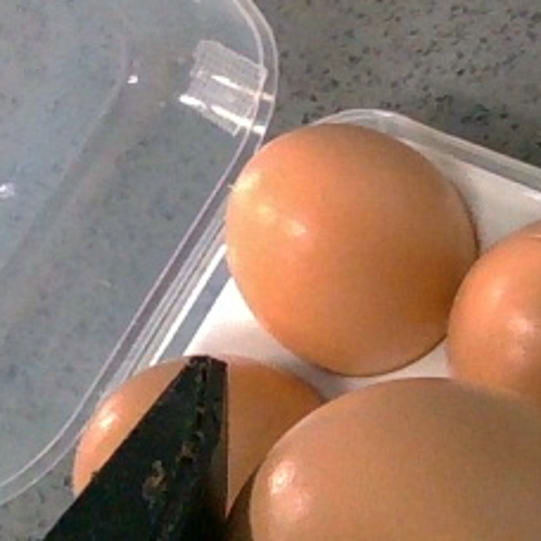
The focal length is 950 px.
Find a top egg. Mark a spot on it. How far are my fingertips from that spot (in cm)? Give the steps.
Where the fingertips would meet: pixel (396, 388), depth ~ 10.0 cm
Top egg: pixel (349, 236), depth ~ 15.4 cm
Ahead = object depth - fingertip depth = 15.4 - 10.0 = 5.4 cm
Right of the fingertips ~ -0.3 cm
Down from the fingertips ~ -1.3 cm
Straight-line distance = sqrt(ahead**2 + right**2 + down**2) = sqrt(5.4**2 + (-0.3)**2 + (-1.3)**2) = 5.6 cm
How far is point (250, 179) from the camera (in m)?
0.16
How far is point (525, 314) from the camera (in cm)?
13.0
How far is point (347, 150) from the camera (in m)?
0.16
